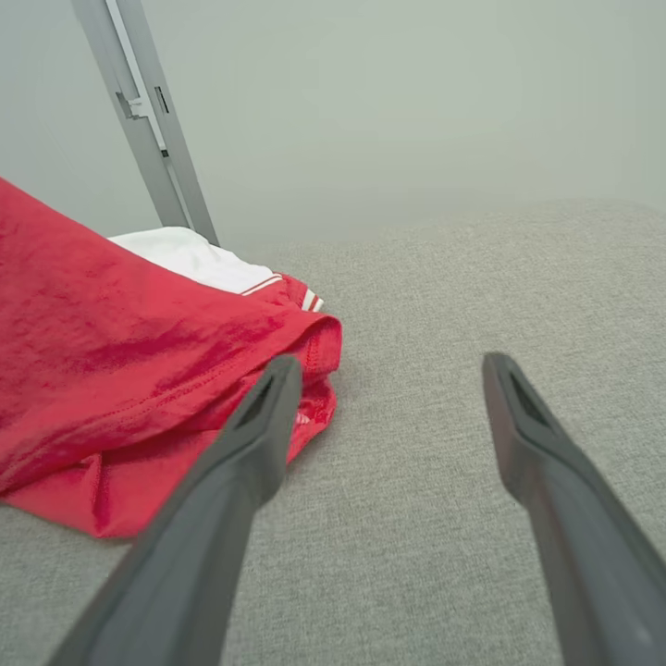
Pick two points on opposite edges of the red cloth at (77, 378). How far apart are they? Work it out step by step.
True size ≈ 13.4 cm
Endpoints: (44, 517), (110, 242)
Size in pixels = √((110 - 44)² + (517 - 242)²) = 283 px
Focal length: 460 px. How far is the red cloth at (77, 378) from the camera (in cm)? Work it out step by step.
Depth = focal length · true size / size in pixels = 460 · 13.4 / 283 = 21.8 cm
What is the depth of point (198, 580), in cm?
6.1
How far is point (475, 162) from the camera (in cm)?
74.2
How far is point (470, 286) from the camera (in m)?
0.338
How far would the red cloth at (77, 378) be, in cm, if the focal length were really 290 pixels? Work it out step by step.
Depth = focal length · true size / size in pixels = 290 · 13.4 / 283 = 13.7 cm
